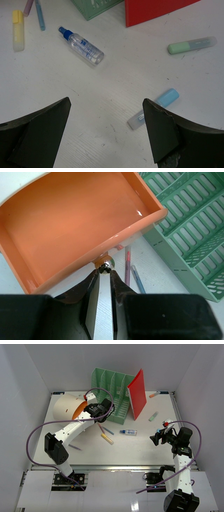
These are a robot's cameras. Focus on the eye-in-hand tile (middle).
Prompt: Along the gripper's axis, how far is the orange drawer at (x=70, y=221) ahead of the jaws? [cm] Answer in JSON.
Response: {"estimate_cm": 6.9}

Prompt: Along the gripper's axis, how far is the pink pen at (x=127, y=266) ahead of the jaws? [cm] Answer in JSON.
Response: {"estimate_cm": 12.5}

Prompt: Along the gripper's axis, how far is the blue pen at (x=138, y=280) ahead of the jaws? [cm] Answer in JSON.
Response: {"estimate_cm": 9.4}

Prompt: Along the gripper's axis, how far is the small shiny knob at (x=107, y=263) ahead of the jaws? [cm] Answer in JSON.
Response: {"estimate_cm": 0.8}

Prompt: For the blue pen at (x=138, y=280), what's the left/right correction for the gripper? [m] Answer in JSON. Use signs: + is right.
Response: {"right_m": 0.079}

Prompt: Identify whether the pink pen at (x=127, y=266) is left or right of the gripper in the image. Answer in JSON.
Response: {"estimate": "right"}

